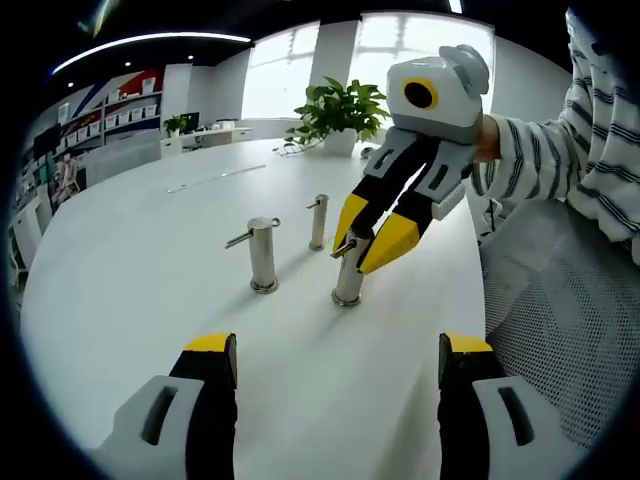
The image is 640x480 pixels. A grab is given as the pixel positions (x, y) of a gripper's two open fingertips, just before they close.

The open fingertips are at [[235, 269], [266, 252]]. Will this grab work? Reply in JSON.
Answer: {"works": false, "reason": "too_narrow"}

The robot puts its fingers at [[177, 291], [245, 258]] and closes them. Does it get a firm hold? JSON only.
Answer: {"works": false, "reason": "finger_hits_object"}

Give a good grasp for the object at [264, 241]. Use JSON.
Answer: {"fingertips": [[216, 271], [282, 249]]}

